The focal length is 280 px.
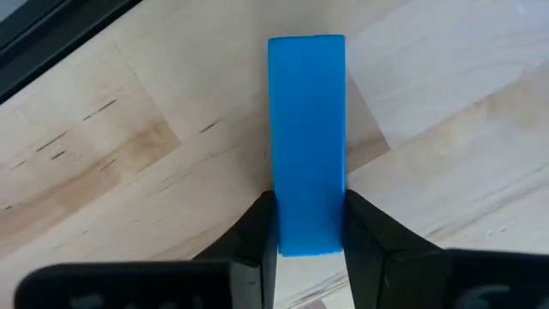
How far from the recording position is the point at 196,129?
0.10 meters

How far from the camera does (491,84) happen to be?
3.76 inches

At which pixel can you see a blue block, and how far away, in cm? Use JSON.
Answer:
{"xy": [306, 129], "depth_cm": 8.9}

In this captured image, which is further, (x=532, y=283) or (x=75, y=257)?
(x=75, y=257)

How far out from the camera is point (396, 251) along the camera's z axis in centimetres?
6.1

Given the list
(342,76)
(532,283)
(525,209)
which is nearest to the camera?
(532,283)

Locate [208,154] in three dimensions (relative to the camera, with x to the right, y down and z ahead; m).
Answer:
(-0.027, 0.000, 0.103)

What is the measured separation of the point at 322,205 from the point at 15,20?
12.1 centimetres

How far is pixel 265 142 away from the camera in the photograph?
0.333ft

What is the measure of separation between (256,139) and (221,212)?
32mm

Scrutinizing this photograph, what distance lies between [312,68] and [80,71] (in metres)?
0.08

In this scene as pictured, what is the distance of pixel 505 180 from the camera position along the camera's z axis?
10.3 cm

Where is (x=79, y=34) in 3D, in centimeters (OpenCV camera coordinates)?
(-6.9, -4.1, 9.4)

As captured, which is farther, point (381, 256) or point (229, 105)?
point (229, 105)

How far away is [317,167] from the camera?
0.09m

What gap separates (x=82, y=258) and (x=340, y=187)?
0.11 m

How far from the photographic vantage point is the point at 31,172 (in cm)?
10.6

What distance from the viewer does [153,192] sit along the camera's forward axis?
107 millimetres
